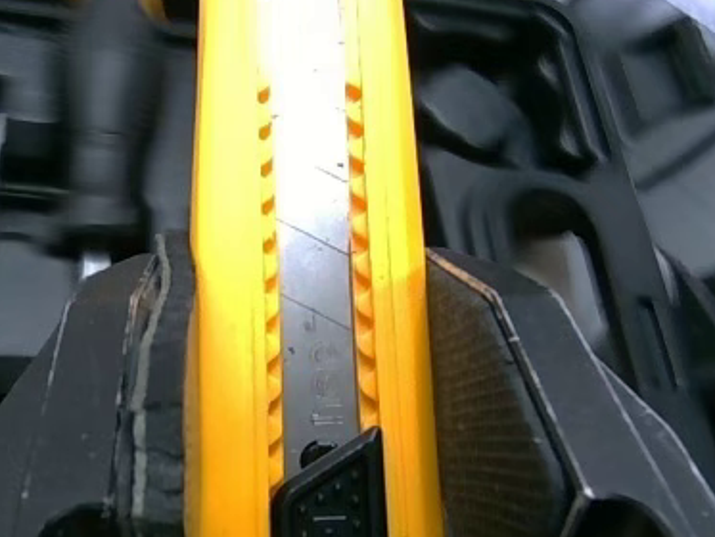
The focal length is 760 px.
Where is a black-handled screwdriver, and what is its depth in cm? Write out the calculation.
Location: (114, 52)
Edge pixels: (66, 118), (152, 122)
Size in the image = sqrt((152 - 66)**2 + (122 - 118)**2) = 86 px
True size ~ 1.9 cm
Depth = focal length * true size / size in the image = 760 * 1.9 / 86 = 16.8 cm
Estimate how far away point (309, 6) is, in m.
0.10
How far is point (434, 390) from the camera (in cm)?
8.6
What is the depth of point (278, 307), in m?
0.09
